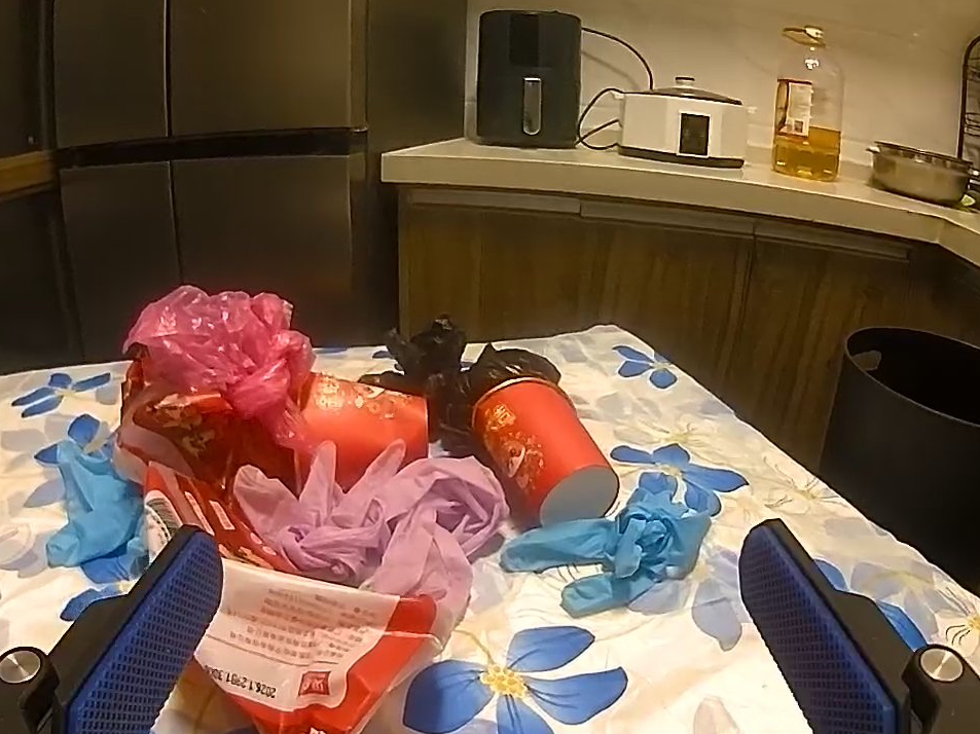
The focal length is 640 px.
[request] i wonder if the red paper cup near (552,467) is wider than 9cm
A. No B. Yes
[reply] A
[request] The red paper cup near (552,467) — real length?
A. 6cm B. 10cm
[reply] B
